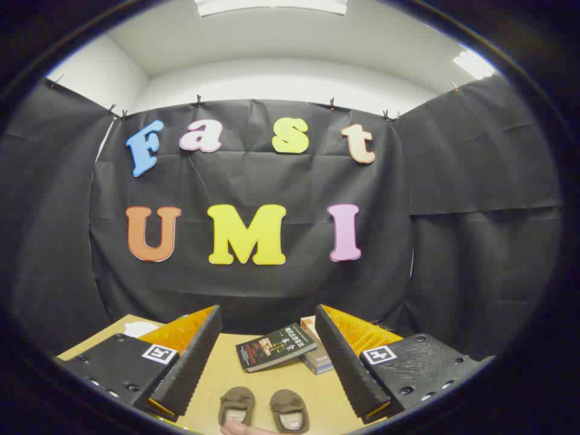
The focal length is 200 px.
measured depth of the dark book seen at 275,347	51.2 centimeters
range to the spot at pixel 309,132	100.7 centimeters
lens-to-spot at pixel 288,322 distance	82.7 centimeters
